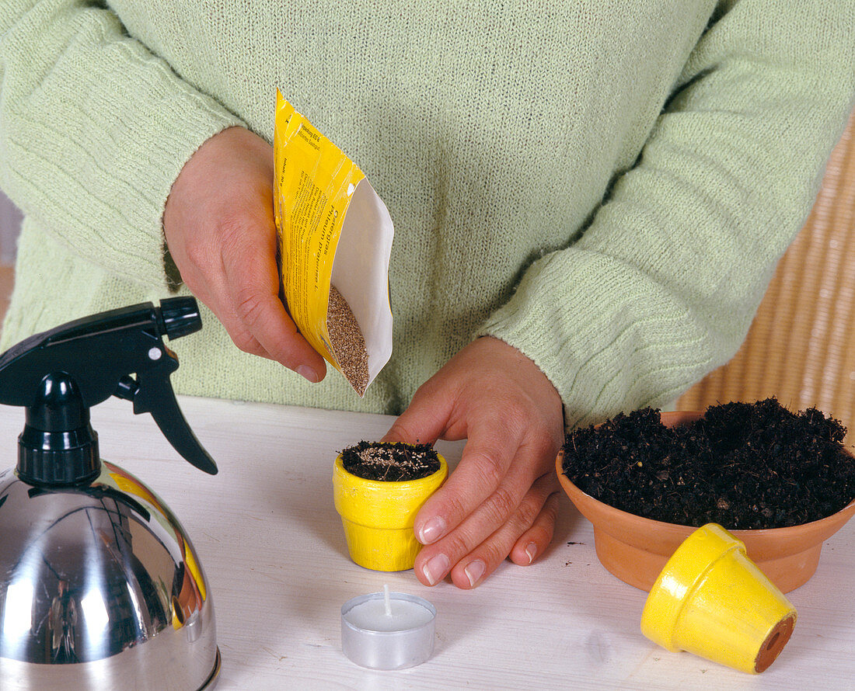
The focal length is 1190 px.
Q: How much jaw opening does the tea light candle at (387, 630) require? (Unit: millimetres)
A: Approximately 37 millimetres
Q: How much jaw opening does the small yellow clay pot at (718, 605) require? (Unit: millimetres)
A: Approximately 56 millimetres
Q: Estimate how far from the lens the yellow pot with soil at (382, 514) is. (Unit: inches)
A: Approximately 20.7 inches
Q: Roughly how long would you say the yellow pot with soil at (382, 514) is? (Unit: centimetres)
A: Approximately 5.7 centimetres
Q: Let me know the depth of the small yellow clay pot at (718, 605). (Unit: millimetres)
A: Approximately 464 millimetres
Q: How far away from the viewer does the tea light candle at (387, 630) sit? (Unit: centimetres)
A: Approximately 47.7 centimetres
